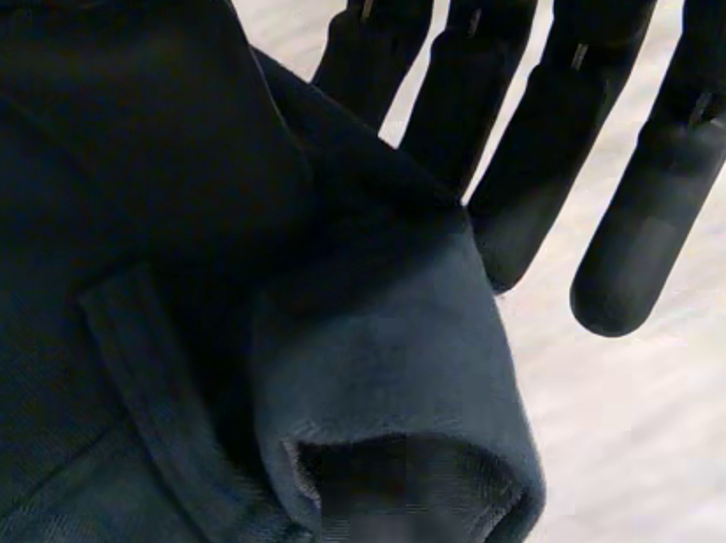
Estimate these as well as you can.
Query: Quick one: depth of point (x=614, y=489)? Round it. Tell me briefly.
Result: About 51 centimeters from the camera.
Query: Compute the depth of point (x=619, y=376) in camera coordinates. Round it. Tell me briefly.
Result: 51 centimeters from the camera.
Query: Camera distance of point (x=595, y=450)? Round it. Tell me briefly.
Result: About 51 centimeters from the camera.
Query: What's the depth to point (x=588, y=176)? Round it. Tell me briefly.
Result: It's about 52 centimeters away.
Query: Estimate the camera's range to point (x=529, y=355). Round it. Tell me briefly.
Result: It's about 53 centimeters away.
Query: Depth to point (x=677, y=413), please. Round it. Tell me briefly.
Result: That's 50 centimeters.
